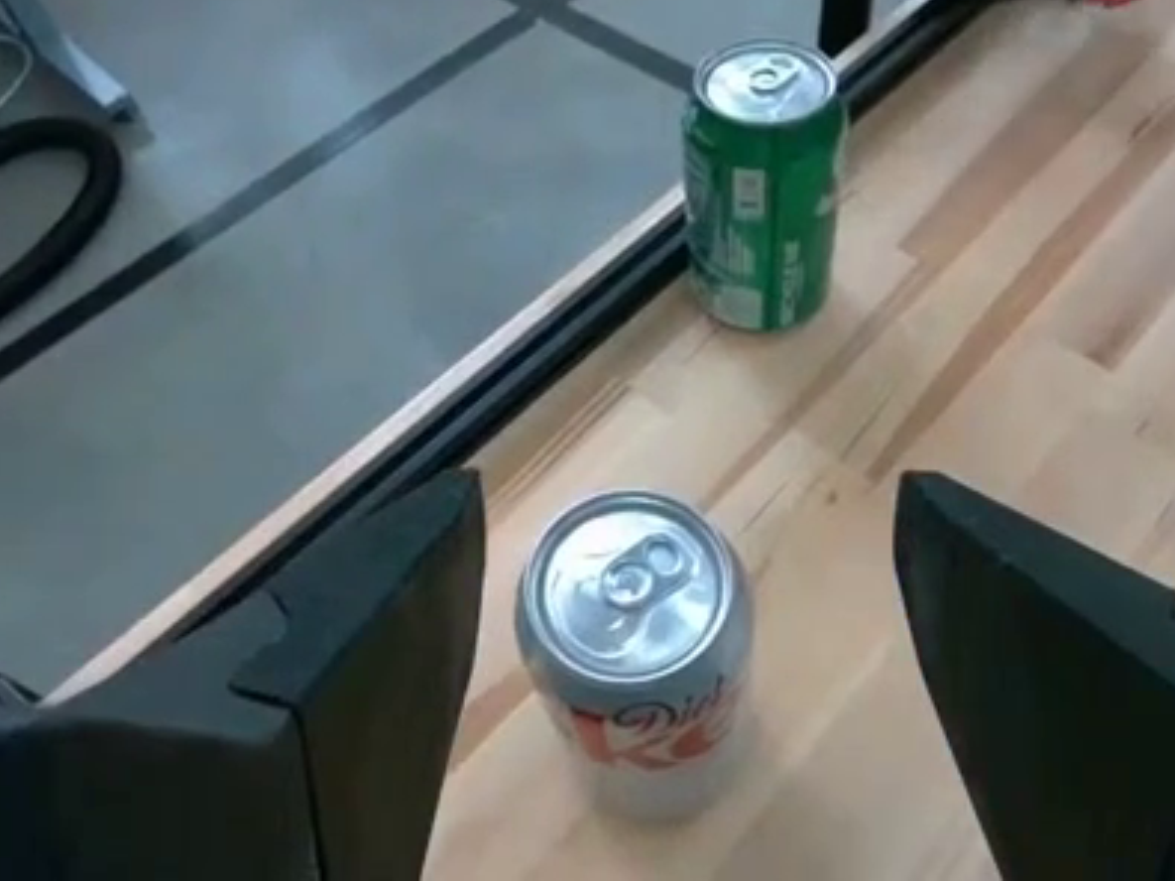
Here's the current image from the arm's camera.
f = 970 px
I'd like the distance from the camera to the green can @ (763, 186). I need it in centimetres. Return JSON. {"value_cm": 37.1}
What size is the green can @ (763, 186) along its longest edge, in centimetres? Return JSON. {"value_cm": 12.6}
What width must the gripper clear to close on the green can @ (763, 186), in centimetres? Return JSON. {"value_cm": 6.0}
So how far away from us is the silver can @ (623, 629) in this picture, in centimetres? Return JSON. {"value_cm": 24.1}
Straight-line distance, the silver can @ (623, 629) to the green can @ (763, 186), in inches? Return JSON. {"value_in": 7.6}
